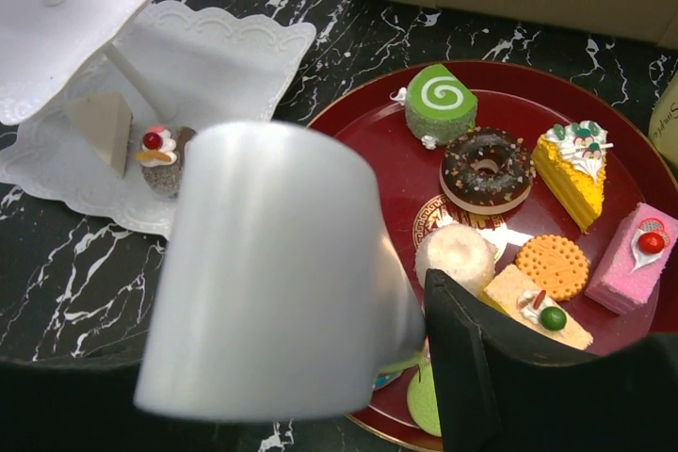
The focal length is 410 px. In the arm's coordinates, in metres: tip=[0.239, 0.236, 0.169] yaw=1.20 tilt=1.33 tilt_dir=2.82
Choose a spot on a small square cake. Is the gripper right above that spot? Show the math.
Small square cake: pixel (631, 266)
Where the gripper would land: (392, 348)
Offset right in the image ≈ 0.154 m
Offset up in the image ≈ 0.038 m
Image right, in the arm's axes = (cos(yaw), sin(yaw)) = (cos(1.20), sin(1.20)) = (0.362, 0.932)
Image up, in the arm's axes = (-sin(yaw), cos(yaw)) = (-0.932, 0.362)
Move = offset right · image right + offset up · image up = 0.154 · (0.362, 0.932) + 0.038 · (-0.932, 0.362) = (0.020, 0.157) m
New position = tip + move = (0.239, 0.236) + (0.020, 0.157) = (0.259, 0.393) m
Length of the move = √(0.020² + 0.157²) = 0.158 m
Lined up (within 0.02 m)? 0.158 ≥ 0.02, so no
